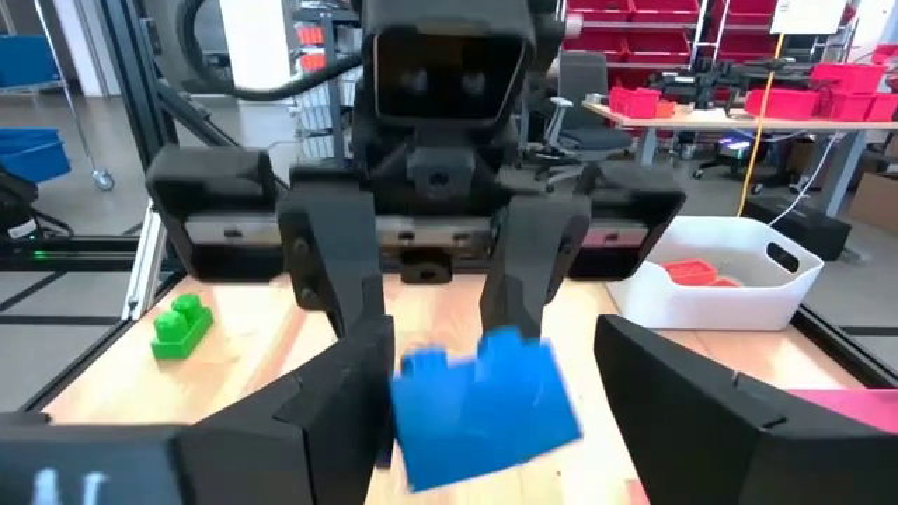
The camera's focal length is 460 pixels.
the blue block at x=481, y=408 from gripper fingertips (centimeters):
3.1
